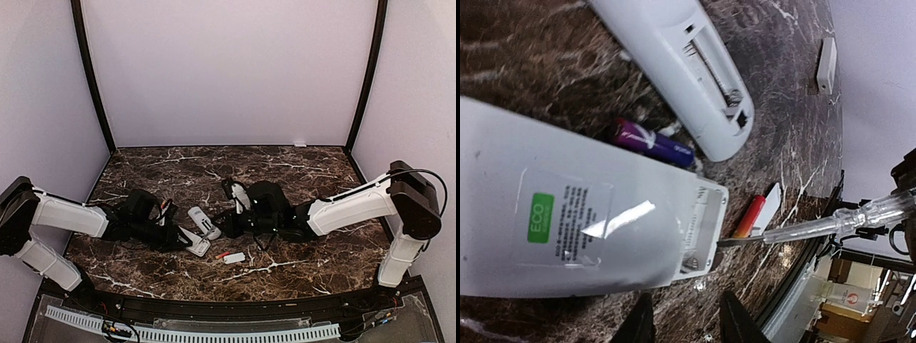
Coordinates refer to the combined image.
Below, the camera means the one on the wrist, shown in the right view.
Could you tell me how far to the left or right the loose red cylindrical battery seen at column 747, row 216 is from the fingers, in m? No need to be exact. 0.05 m to the right, more or less.
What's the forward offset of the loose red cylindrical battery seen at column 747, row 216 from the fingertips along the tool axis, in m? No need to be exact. About 0.08 m.
